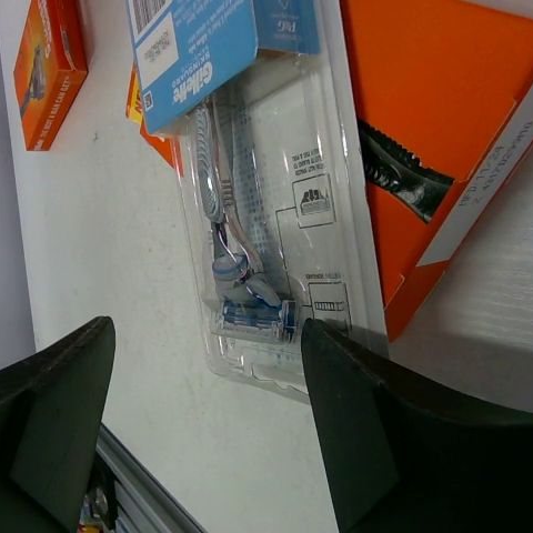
What's the approach distance from the fingertips to the orange Gillette pack at pixel (51,67), in centimeters?

around 29.7 cm

From the wrist camera, does the orange Gillette pack at pixel (51,67) show up left or right of the gripper?

left

